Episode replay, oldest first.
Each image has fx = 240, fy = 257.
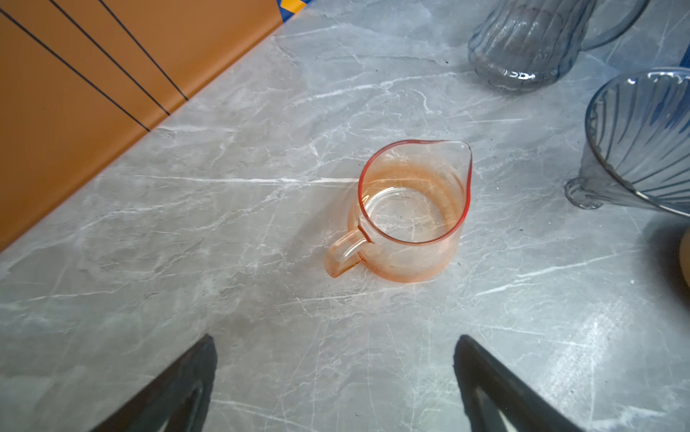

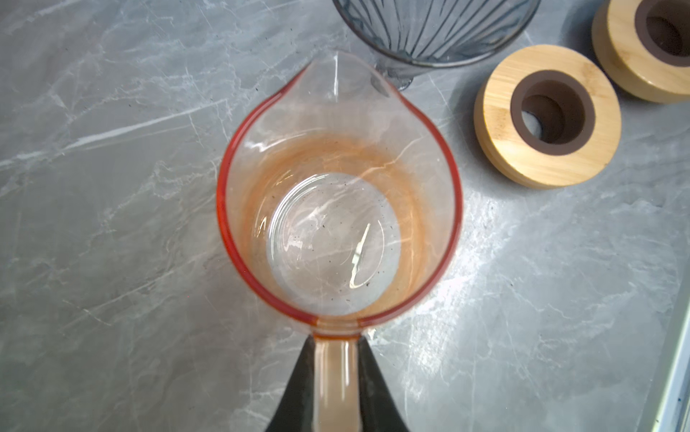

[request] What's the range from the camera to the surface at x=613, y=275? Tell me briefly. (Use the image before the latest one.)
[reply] 0.207 metres or so.
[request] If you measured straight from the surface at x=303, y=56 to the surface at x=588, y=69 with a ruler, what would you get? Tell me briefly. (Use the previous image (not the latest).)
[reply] They're about 0.352 metres apart.
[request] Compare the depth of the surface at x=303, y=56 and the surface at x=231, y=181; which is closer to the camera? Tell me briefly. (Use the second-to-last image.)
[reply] The surface at x=231, y=181 sits closer.
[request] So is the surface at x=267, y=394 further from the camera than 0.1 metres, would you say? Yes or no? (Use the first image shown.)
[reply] Yes.
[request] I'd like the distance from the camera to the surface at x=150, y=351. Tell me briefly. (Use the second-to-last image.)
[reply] 0.242 metres, roughly.
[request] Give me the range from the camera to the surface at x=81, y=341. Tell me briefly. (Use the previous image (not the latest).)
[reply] The camera is 0.257 metres from the surface at x=81, y=341.
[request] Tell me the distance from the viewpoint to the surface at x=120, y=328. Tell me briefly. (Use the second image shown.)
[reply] The depth is 0.177 metres.
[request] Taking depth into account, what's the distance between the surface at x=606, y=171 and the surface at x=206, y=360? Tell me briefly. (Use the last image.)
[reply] roughly 0.339 metres
